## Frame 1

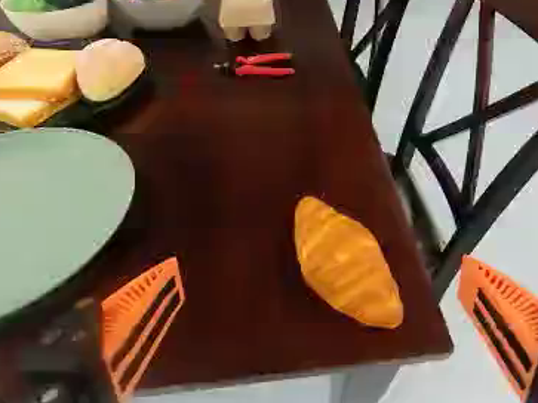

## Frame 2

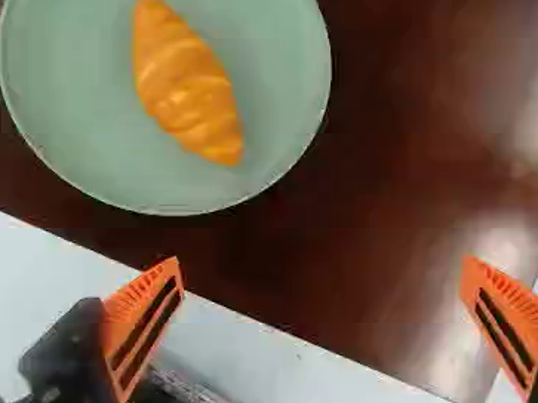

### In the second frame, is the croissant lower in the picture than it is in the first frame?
no

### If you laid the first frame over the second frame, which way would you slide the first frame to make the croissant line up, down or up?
up

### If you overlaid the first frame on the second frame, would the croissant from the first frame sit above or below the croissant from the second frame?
below

